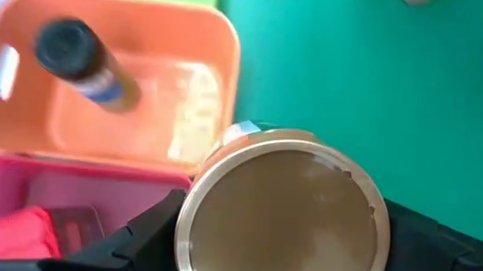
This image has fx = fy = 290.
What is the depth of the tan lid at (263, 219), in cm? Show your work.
Real size ≈ 5.7 cm
Edges: (177, 219), (388, 219)
Size in pixels = 388 − 177 = 211 px
Distance = focal length × real size / size in pixels = 290 × 5.7 / 211 = 7.8 cm
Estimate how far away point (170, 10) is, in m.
0.247
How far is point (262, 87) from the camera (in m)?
0.321
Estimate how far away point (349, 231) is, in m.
0.078
